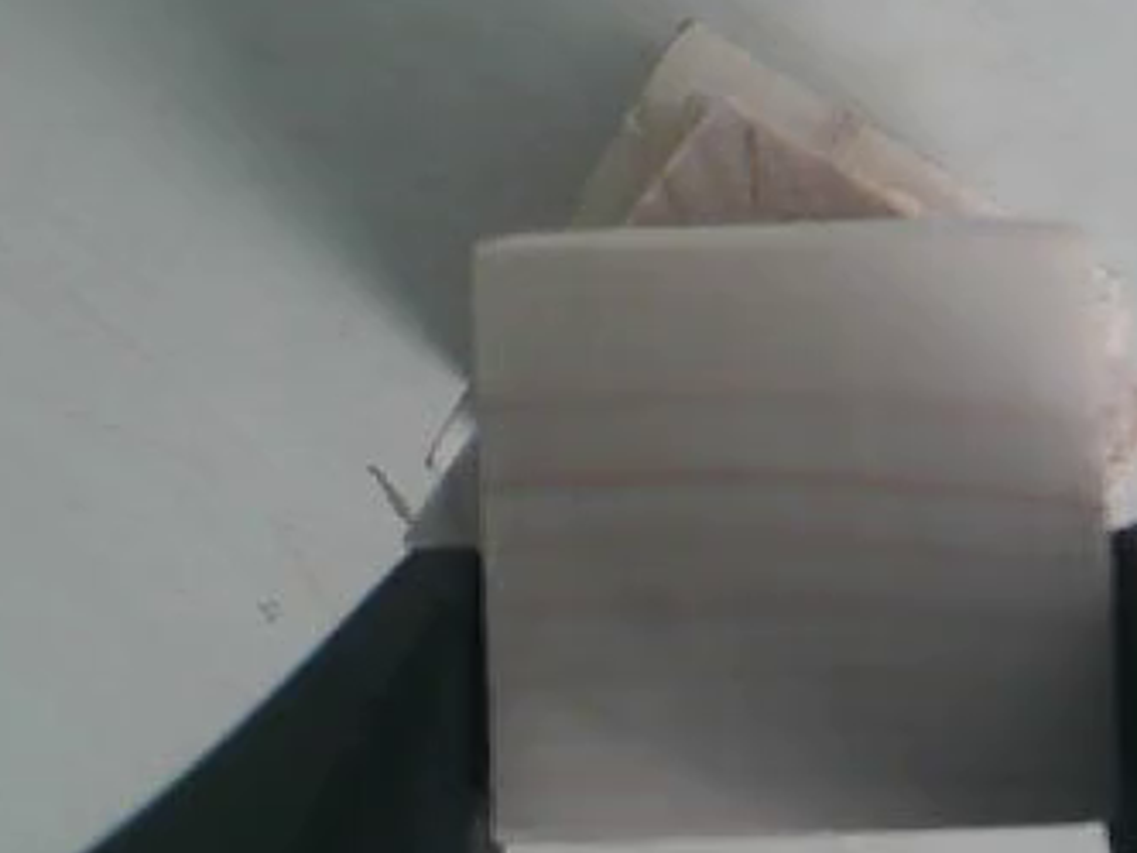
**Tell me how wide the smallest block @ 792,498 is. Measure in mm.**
It measures about 42 millimetres.

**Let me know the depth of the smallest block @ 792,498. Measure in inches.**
The smallest block @ 792,498 sits about 4.4 inches away.

